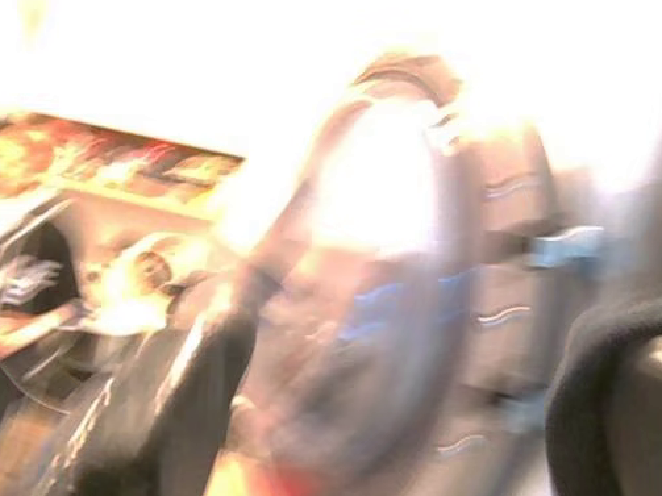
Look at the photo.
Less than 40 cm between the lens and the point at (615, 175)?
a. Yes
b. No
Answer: a. Yes
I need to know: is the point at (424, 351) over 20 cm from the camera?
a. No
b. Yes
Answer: b. Yes
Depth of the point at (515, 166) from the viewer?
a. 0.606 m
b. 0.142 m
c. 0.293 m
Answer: c. 0.293 m
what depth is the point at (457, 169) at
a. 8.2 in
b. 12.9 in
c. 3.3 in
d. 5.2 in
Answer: b. 12.9 in
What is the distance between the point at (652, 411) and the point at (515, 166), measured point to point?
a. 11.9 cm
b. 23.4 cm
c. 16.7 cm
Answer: b. 23.4 cm
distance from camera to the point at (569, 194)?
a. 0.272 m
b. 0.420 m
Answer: a. 0.272 m
